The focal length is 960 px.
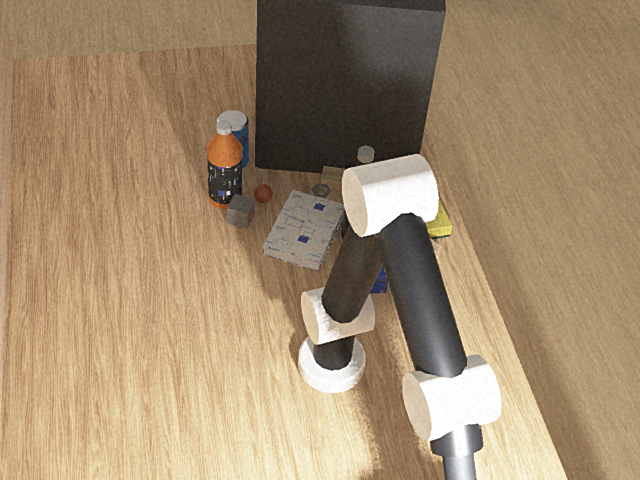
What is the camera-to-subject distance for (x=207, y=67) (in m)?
2.31

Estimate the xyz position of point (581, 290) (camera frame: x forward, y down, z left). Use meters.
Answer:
(2.836, 0.150, -0.775)

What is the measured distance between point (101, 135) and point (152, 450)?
2.653ft

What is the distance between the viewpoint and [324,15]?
1784mm

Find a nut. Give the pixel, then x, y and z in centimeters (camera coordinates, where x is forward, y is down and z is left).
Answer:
[321, 189], at (202.9, -10.7, -0.3)

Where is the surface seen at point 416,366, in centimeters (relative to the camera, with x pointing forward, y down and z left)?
(125.4, 16.6, -12.6)

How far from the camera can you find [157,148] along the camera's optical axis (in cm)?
210.1

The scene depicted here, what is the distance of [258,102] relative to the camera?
6.392 ft

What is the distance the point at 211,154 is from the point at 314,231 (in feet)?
0.84

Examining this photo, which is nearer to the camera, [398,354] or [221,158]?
[398,354]

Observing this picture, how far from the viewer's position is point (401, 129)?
1.98 m

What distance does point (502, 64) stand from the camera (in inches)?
140.66

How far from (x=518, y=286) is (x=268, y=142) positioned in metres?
1.12

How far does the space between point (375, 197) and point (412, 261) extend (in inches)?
3.81

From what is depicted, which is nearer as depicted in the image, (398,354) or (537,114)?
(398,354)

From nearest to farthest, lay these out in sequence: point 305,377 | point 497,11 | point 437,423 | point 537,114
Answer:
point 437,423 < point 305,377 < point 537,114 < point 497,11

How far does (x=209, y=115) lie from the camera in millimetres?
2187

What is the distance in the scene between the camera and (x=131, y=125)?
2.15 meters
